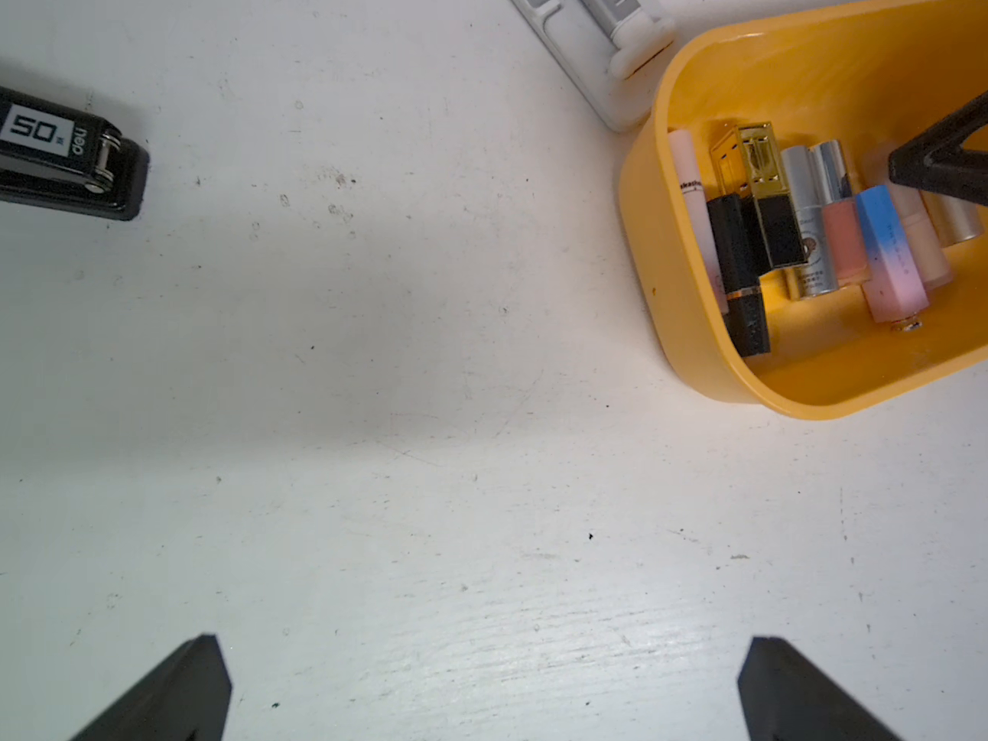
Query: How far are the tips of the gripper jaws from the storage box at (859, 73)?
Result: 34.7 cm
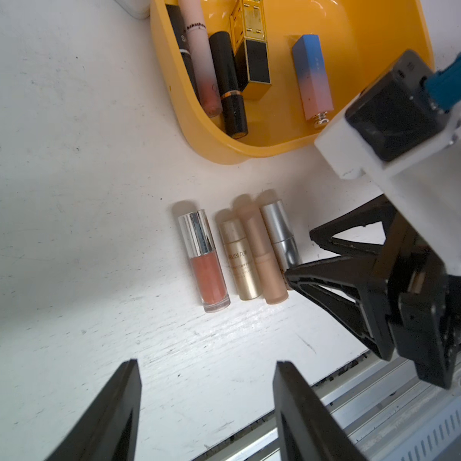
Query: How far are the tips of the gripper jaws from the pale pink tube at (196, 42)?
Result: 22.1 cm
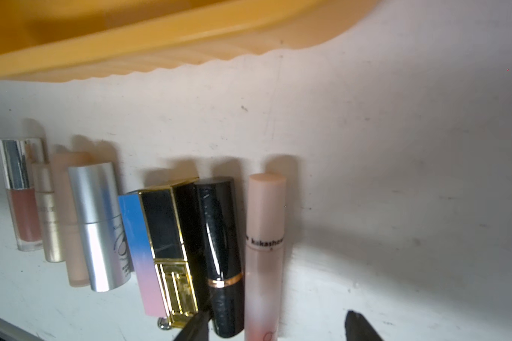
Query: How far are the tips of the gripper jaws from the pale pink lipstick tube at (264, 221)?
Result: 4.0 cm
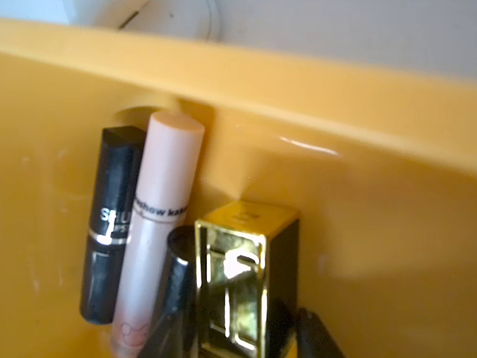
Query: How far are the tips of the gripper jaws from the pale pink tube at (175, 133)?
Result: 5.9 cm
